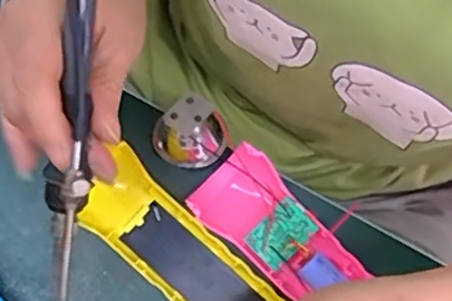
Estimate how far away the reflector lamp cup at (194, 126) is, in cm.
37.3
